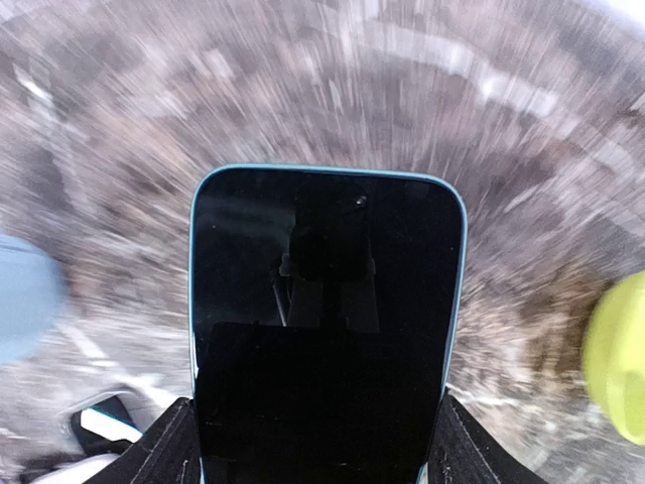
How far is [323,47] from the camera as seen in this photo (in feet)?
0.609

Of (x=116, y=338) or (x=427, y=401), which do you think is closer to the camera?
(x=427, y=401)

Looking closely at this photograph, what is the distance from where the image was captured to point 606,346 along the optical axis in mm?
136

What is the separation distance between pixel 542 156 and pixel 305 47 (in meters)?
0.161

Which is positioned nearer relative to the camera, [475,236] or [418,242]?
[418,242]

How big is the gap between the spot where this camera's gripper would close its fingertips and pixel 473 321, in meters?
0.119

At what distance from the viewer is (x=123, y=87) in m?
0.187

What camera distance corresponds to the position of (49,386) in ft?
0.572

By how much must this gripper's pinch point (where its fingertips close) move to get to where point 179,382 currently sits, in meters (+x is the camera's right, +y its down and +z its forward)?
(-0.075, 0.027, 0.080)

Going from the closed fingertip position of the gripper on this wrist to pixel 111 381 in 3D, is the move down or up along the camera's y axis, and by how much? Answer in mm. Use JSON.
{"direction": "down", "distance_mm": 33}

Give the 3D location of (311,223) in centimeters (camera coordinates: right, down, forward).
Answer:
(0.0, -0.5, 8.4)

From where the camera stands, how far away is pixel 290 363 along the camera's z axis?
0.087 meters

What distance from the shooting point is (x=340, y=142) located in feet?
0.595

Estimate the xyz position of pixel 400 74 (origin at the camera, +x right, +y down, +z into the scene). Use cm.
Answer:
(5.2, -10.0, 18.4)

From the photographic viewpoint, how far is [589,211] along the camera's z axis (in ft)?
0.577

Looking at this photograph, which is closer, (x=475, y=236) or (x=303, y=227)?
(x=303, y=227)

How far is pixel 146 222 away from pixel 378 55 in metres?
0.167

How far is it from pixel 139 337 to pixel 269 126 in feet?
0.460

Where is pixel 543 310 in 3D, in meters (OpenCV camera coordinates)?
(0.138, 0.040, 0.173)

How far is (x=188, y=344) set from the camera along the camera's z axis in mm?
175

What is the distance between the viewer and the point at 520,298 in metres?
0.173

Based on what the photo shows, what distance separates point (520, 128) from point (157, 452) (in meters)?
0.235

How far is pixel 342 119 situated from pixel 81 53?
0.664 feet

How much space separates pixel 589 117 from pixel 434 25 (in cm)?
12.8

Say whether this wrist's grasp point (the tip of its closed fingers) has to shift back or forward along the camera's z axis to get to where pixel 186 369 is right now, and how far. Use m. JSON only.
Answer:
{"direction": "forward", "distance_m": 0.081}
